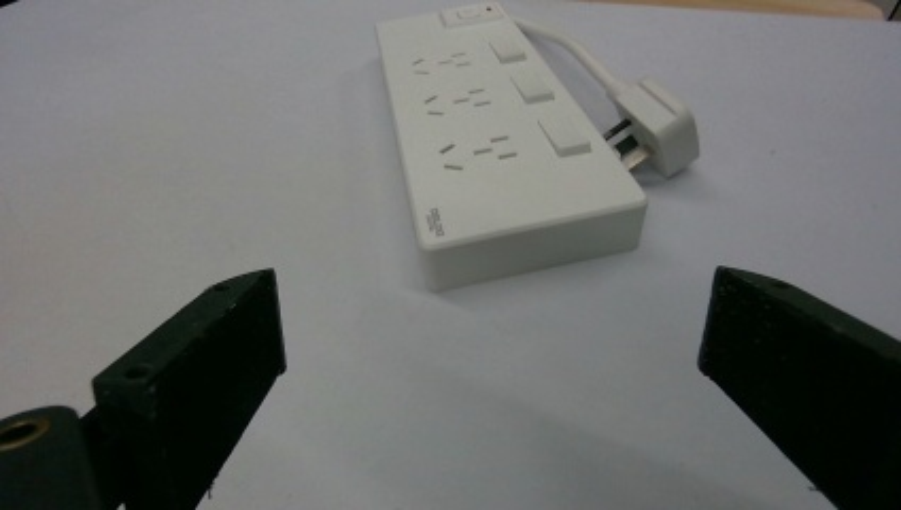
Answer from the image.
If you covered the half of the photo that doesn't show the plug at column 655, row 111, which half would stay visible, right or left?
right
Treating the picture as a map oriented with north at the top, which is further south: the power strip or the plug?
the power strip
